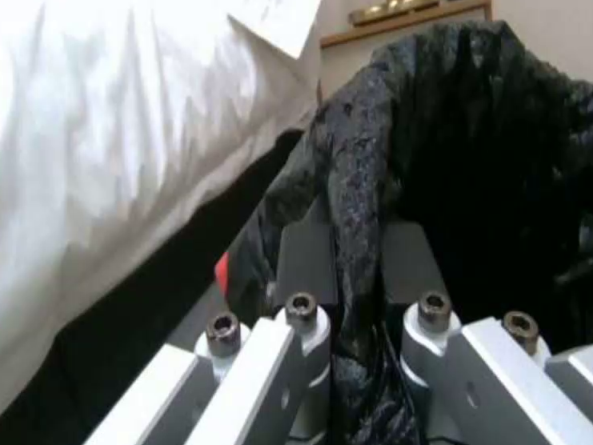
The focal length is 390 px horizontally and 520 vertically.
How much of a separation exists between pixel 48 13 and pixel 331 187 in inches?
15.57

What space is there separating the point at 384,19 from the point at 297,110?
25.6 cm

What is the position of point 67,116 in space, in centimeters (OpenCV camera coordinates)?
(-21.4, -7.4, 37.0)

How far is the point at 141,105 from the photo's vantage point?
0.456 metres

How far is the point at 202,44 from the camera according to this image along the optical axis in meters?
0.582

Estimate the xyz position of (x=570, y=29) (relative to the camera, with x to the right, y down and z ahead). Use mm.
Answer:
(721, -381, 987)

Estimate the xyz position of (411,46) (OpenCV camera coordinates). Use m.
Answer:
(0.049, -0.056, 0.163)

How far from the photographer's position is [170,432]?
77mm

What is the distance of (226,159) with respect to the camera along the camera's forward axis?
61.1 cm

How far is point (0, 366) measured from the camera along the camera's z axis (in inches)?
12.15

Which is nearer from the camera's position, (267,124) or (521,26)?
(267,124)

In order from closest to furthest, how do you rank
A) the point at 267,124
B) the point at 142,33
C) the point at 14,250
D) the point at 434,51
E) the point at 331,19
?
the point at 434,51
the point at 14,250
the point at 142,33
the point at 267,124
the point at 331,19

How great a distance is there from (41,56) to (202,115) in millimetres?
206

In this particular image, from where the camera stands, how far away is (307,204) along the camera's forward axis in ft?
0.511

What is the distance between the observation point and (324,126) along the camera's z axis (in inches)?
6.14

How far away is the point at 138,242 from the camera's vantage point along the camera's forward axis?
439mm

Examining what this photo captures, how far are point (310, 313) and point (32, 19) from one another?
0.412m

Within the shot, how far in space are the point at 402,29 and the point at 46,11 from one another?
0.684 m

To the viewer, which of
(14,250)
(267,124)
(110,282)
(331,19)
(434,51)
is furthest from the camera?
(331,19)

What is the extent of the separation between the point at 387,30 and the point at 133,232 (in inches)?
25.57

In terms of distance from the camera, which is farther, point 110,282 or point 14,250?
point 110,282

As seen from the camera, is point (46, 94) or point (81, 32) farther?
point (81, 32)

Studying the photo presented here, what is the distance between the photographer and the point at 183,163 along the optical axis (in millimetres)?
504
